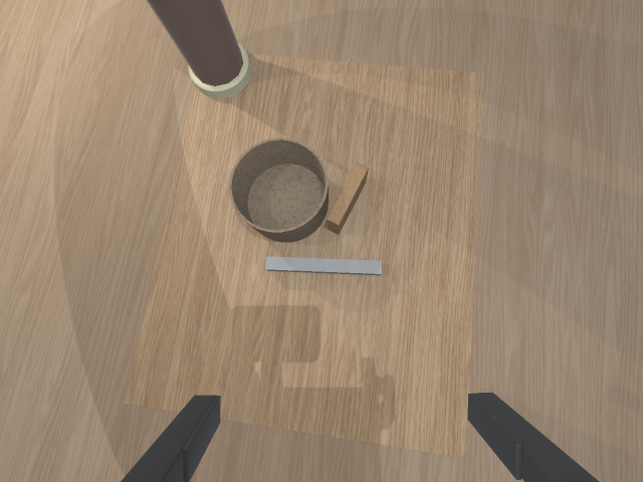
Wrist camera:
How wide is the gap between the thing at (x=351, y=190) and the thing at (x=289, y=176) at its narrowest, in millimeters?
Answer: 10
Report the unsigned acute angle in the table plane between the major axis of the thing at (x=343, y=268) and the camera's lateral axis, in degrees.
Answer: 3
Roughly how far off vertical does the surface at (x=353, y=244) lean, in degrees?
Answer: 90
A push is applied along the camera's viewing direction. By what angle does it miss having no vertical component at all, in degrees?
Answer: 79
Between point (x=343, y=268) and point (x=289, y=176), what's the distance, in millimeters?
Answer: 149
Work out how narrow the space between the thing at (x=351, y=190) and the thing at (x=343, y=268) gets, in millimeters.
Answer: 35
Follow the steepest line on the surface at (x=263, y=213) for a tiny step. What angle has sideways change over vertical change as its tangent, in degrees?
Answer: 90
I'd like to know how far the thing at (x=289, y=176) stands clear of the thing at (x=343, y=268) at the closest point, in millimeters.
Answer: 22
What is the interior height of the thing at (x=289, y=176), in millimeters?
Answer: 66
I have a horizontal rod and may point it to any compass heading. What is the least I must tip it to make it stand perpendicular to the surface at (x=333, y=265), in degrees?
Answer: 90
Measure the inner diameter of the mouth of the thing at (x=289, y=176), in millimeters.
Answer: 110
